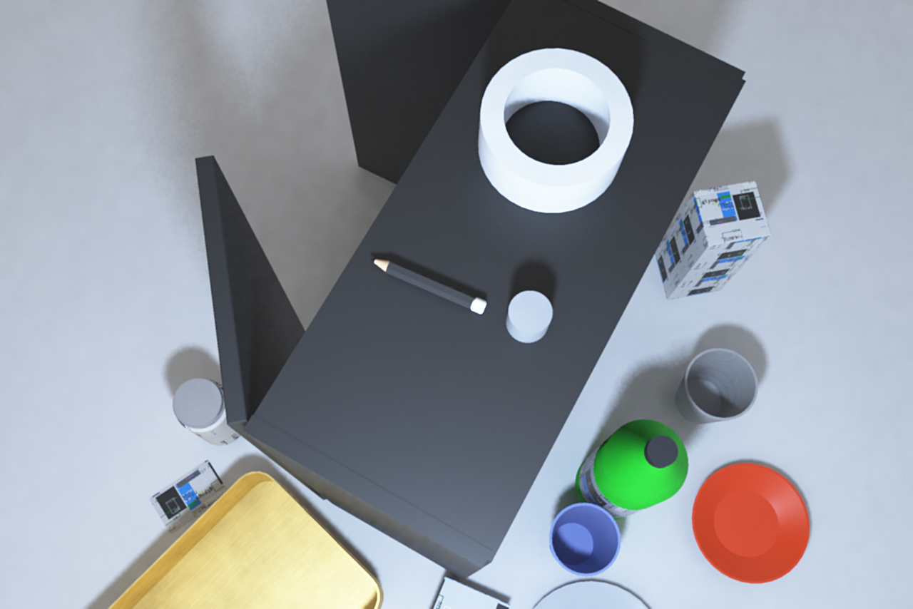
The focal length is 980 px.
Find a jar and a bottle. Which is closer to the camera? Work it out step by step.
Jar: at (203, 411), depth ≈ 113.0 cm
Bottle: at (633, 469), depth ≈ 98.5 cm
Depths: 98.5 < 113.0
Closer to the camera: bottle
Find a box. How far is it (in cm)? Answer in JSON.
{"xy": [712, 239], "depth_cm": 111.3}
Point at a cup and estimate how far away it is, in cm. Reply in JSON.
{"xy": [585, 539], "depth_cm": 122.4}
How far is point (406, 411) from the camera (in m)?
0.685
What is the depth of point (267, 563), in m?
1.211
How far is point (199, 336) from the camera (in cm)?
129.4
